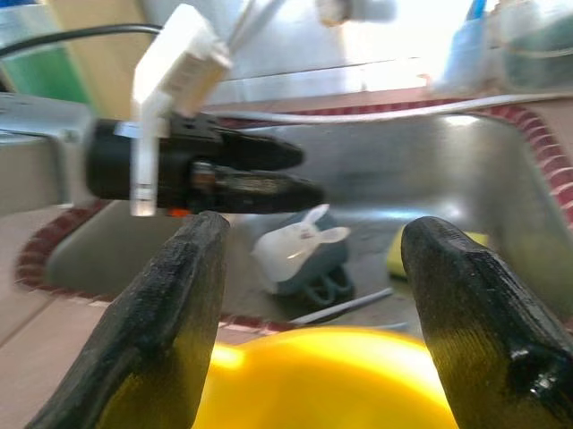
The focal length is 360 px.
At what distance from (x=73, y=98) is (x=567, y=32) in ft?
1.549

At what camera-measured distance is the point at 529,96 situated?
0.353 meters

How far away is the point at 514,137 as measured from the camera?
0.339 metres

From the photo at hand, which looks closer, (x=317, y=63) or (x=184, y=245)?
(x=184, y=245)

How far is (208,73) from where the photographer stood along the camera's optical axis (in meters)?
0.170

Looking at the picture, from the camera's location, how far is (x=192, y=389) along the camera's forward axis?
7.2cm

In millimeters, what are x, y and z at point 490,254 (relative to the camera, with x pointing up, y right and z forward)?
(-9, 42, 73)

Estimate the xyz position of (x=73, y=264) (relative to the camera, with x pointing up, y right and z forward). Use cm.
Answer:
(-4.9, -19.2, 32.3)

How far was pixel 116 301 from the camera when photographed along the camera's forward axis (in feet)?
0.211

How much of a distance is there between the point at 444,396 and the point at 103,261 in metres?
0.354

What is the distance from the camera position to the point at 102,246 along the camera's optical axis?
360 mm

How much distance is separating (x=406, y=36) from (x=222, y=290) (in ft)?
1.521

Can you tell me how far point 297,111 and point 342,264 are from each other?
0.215 metres

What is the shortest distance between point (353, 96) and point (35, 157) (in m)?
0.405

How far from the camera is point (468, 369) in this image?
0.068 metres

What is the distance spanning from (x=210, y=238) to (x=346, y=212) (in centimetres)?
43.1

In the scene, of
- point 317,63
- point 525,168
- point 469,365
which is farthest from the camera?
point 317,63

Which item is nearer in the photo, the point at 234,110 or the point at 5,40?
the point at 5,40

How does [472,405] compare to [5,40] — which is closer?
[472,405]

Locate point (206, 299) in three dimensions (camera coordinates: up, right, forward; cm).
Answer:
(-2.0, -1.7, 7.9)

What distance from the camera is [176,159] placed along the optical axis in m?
0.198

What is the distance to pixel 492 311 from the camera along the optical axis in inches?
2.41

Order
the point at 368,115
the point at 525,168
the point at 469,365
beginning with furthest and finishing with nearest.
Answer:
the point at 368,115 → the point at 525,168 → the point at 469,365
